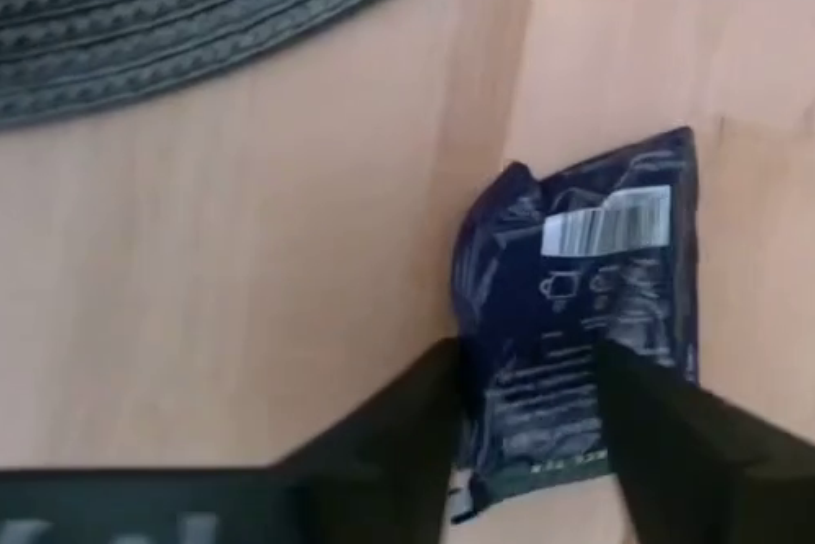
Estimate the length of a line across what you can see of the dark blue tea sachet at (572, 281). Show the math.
True size ≈ 6.1 cm
Opposite edges: (572, 165), (572, 482)
Size in the image = 482 - 165 = 317 px
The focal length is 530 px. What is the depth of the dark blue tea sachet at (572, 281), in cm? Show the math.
Distance = focal length * true size / size in the image = 530 * 6.1 / 317 = 10.2 cm
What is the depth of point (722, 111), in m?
0.115
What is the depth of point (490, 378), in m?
0.097
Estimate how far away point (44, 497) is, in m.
0.034
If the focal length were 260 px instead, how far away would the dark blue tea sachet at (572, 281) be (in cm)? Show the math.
Distance = focal length * true size / size in the image = 260 * 6.1 / 317 = 5.0 cm
